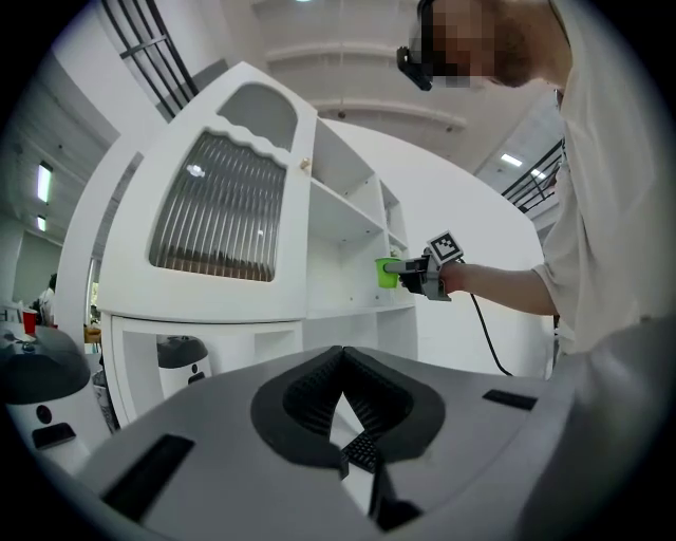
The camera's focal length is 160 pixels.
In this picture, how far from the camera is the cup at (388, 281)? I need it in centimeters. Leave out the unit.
41.0
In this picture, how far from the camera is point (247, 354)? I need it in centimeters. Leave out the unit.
101.2
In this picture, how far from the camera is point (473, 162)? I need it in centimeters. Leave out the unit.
326.0
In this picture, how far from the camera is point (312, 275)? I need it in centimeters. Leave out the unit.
62.8
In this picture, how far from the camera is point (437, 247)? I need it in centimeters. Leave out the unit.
33.2
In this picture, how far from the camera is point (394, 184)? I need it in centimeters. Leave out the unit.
116.3
